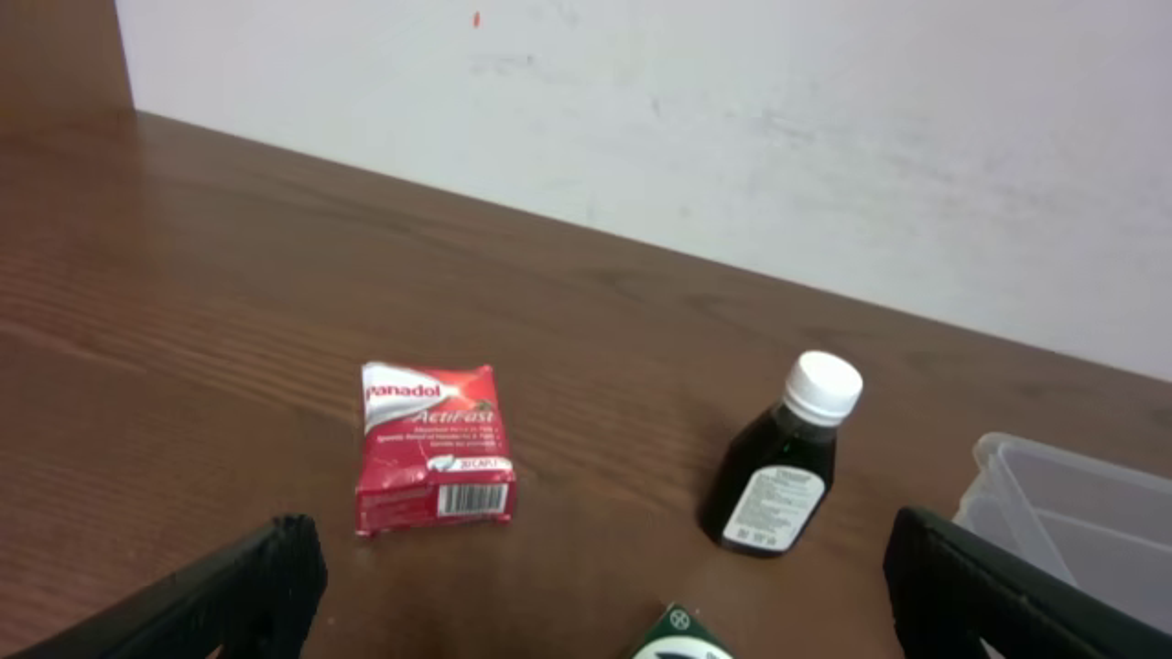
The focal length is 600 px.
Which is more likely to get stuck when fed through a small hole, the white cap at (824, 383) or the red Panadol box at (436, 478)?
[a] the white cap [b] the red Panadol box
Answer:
[b] the red Panadol box
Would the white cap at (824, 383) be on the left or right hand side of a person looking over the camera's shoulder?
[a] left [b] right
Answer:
[b] right
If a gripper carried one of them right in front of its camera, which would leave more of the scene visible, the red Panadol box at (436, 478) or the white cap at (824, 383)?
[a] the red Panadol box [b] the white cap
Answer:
[b] the white cap
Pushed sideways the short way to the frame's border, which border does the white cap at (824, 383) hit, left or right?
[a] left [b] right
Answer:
[b] right
